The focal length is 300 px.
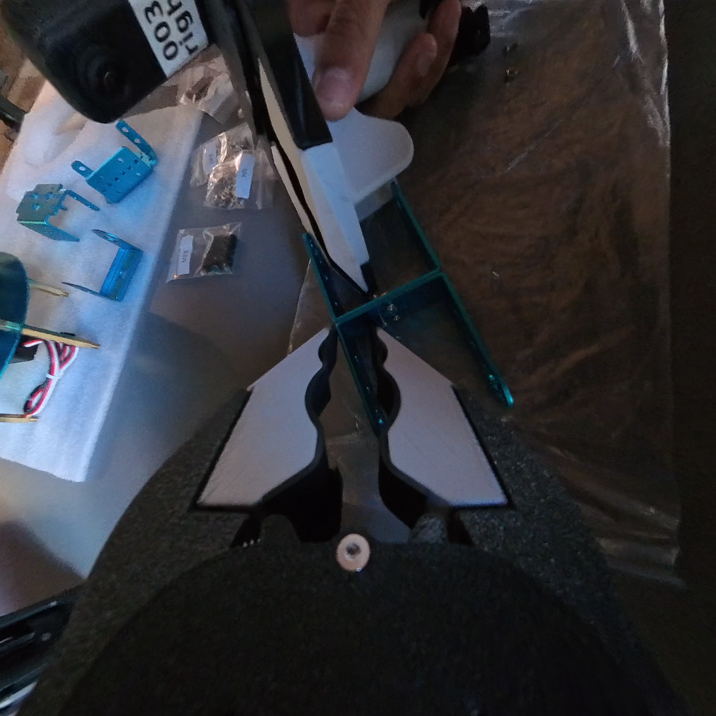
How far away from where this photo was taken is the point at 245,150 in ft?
0.74

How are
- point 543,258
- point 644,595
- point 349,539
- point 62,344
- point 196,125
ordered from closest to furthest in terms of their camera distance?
point 349,539
point 644,595
point 543,258
point 62,344
point 196,125

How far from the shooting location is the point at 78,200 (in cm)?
25.0

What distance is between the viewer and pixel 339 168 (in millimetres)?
128

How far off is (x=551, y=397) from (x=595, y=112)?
0.15m

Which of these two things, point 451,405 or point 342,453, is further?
point 342,453

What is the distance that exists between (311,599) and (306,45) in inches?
7.57

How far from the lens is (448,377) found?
0.481 feet

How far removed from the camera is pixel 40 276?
265 millimetres

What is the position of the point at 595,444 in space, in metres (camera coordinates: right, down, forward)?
(0.098, 0.035, 0.123)

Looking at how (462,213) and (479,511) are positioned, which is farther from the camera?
(462,213)

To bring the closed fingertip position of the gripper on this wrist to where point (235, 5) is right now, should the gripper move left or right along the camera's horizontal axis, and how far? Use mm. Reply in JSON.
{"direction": "left", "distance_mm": 49}

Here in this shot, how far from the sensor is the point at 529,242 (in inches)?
5.91

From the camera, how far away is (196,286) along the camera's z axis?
21.2cm

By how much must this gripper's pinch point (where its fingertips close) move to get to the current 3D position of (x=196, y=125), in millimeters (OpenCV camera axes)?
(-136, -181, 100)

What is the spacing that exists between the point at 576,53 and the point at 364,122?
0.13 metres

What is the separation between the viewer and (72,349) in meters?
0.22

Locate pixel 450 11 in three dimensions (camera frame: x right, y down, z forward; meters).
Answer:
(0.046, -0.172, 0.149)

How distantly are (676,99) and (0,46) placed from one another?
473.7cm

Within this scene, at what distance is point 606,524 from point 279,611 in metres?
0.13

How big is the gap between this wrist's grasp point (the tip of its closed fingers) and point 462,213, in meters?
0.09

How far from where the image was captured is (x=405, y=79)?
15.8 centimetres

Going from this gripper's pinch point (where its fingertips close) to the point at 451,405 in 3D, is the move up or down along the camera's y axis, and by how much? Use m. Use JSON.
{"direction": "down", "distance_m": 0.029}

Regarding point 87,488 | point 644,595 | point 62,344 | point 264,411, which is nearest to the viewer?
point 264,411

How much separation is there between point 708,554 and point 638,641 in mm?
40

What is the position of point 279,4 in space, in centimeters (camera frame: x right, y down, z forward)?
(-2.8, -12.7, 10.8)

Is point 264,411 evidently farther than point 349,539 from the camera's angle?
Yes
